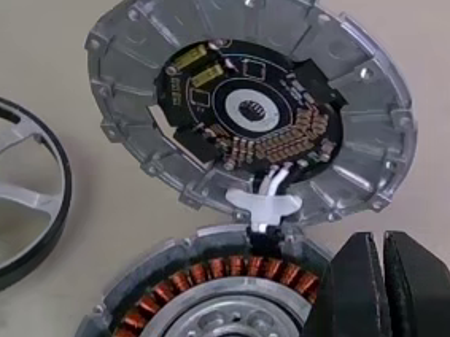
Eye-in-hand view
Q: Does the lid at (250,97) measure less than 6 centimetres from side to side?
A: No
B: Yes
A: A: No
